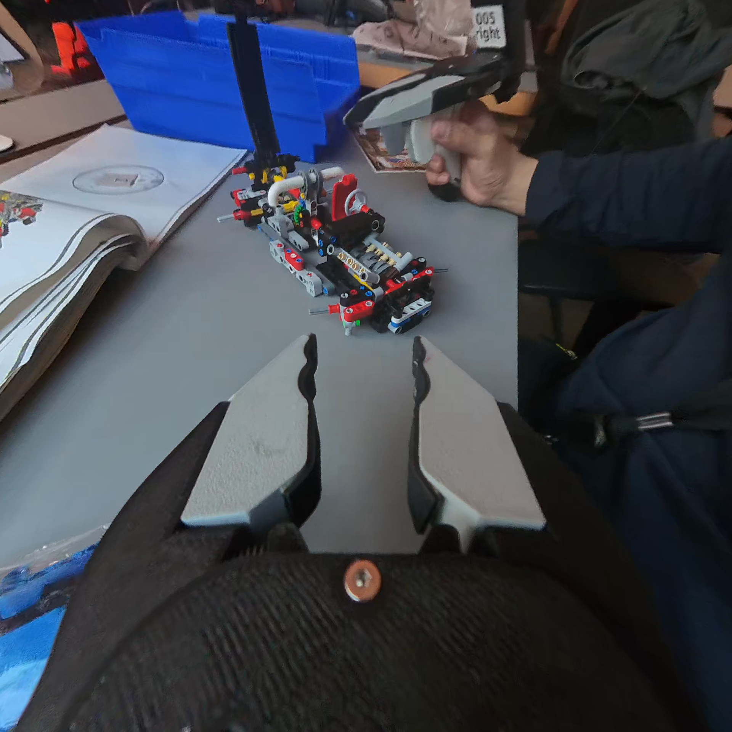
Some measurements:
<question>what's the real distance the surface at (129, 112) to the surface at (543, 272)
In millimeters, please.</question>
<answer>581 mm</answer>
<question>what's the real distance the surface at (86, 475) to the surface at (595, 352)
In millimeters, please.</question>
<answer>359 mm</answer>
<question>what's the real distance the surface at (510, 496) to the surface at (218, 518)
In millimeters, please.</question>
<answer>62 mm</answer>
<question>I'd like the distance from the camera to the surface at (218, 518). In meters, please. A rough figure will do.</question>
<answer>0.06 m</answer>
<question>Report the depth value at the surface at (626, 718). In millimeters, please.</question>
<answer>38 mm</answer>
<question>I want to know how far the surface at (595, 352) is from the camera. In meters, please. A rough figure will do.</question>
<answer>0.26 m</answer>
